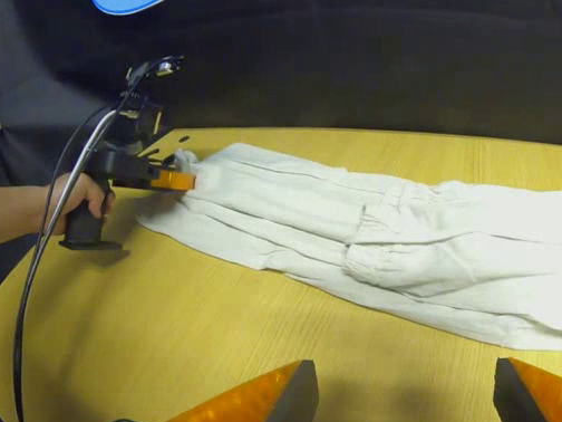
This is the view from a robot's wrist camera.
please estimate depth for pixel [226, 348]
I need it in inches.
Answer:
approximately 12.6 in
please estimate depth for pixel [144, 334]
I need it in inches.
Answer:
approximately 14.1 in
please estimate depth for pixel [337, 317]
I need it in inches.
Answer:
approximately 12.5 in
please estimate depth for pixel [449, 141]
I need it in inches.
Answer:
approximately 19.8 in
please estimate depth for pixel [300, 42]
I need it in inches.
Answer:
approximately 18.9 in
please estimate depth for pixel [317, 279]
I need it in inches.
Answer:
approximately 13.9 in
